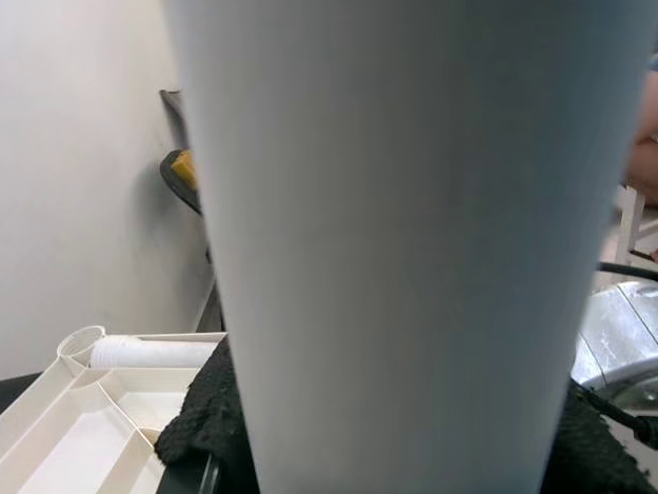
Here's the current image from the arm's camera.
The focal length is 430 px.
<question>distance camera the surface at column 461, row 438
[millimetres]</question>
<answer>Roughly 55 millimetres from the viewpoint.</answer>
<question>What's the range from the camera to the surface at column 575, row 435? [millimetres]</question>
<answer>65 millimetres from the camera.</answer>
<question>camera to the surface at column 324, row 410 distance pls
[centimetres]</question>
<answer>Close to 5.5 centimetres.</answer>
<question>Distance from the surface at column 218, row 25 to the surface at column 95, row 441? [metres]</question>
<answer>Approximately 0.477 metres.</answer>
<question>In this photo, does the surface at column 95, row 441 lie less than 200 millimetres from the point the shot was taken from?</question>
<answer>no</answer>
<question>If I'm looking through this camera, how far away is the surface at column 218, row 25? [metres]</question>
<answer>I'd say 0.042 metres.</answer>
